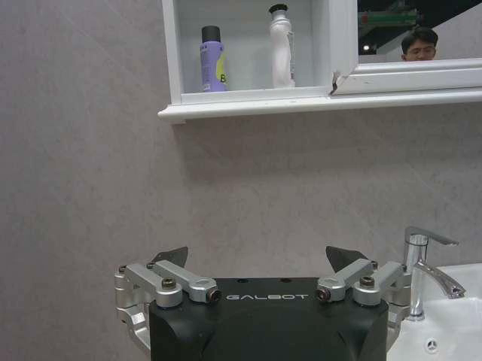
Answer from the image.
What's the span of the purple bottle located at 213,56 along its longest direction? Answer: About 11.5 cm, I think.
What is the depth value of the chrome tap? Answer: 56.5 cm, roughly.
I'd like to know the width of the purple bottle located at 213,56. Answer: roughly 4.2 cm
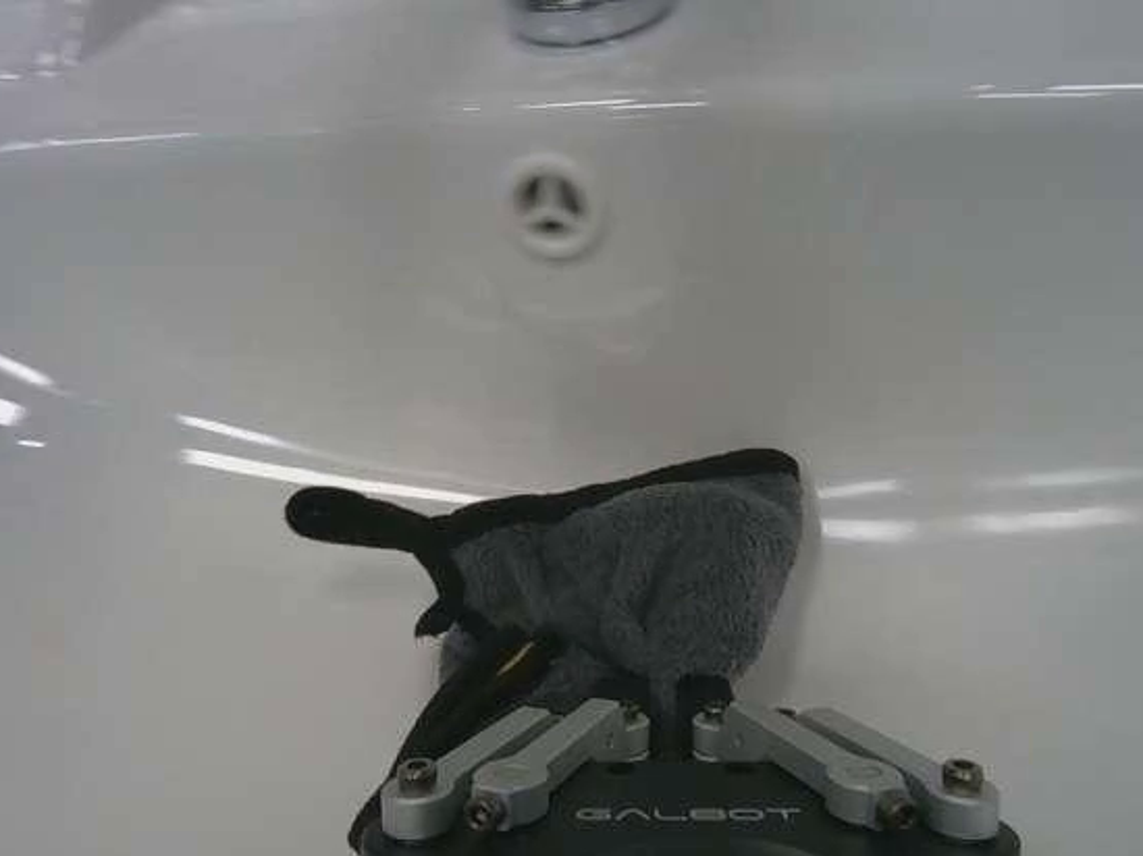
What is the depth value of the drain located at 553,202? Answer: 22.5 cm, roughly.
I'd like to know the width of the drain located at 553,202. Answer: roughly 2.6 cm
